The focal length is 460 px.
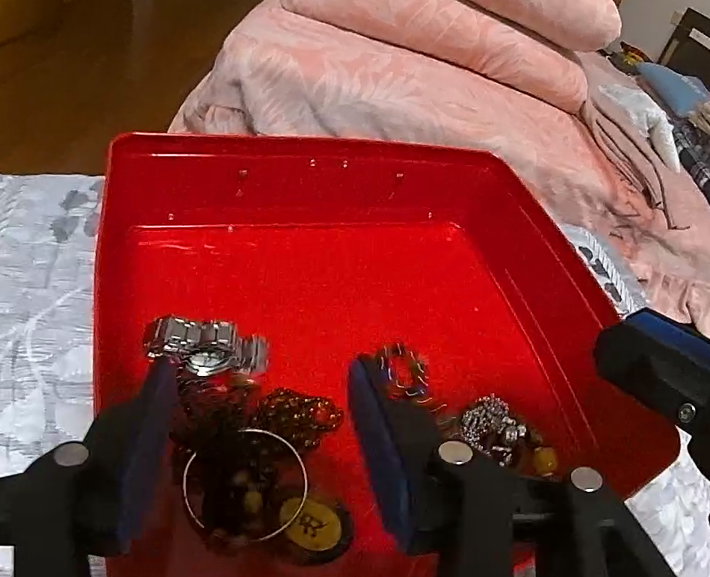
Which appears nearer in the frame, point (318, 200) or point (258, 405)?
point (258, 405)

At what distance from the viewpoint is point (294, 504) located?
0.170 meters

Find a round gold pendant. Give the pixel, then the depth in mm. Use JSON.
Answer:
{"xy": [316, 522], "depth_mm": 169}

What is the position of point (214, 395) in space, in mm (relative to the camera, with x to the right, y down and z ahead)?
(-61, 48, 194)

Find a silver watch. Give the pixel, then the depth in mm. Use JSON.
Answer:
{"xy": [206, 342], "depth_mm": 199}

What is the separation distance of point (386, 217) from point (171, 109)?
1.157m

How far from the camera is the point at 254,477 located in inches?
6.40

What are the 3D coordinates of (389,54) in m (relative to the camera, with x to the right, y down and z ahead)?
(0.074, -0.398, 0.722)

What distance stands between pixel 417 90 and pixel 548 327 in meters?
0.514

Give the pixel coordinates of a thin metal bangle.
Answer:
[245,484]

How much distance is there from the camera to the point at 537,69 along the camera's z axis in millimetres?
764

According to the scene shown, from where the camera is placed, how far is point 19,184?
23.4 cm

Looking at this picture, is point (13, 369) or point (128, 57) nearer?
point (13, 369)

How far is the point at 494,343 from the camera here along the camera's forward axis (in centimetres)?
28.1

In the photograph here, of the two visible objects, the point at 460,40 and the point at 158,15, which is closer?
the point at 460,40

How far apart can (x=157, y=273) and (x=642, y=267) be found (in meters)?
0.883

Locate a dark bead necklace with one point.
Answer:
[262,415]

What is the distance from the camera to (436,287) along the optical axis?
0.297 m

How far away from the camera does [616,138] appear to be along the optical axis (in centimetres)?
78.1

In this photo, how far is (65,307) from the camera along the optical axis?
198 millimetres

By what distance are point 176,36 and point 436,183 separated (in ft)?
5.720

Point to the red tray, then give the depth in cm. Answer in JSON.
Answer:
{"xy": [315, 187], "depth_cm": 27.2}
